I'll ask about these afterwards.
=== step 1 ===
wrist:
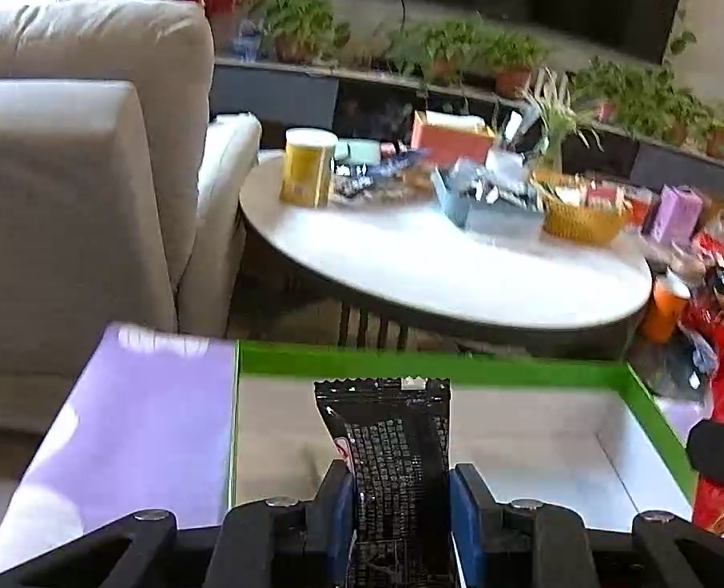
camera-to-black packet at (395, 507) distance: 138 mm
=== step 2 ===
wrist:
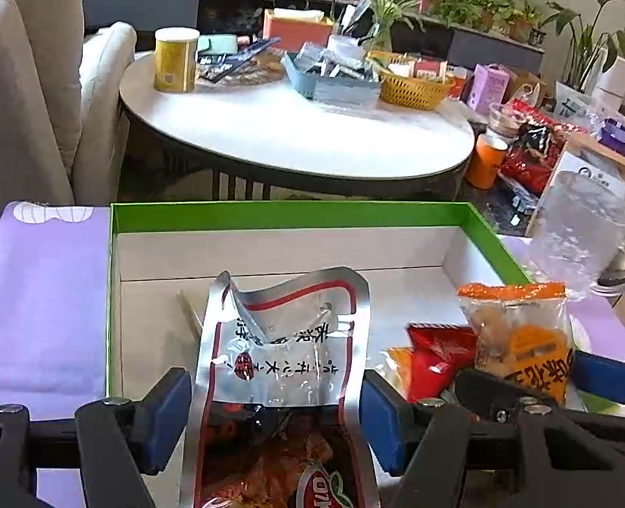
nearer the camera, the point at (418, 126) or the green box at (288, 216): the green box at (288, 216)
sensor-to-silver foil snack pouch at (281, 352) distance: 147 mm
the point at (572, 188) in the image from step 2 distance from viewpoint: 407 mm
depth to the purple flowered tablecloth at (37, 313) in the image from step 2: 288 mm
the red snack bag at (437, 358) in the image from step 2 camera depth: 231 mm
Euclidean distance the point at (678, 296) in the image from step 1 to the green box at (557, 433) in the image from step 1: 652 mm
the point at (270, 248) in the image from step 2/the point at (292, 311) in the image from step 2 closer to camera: the point at (292, 311) in the image from step 2
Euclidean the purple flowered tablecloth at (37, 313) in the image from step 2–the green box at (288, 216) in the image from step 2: 186 mm
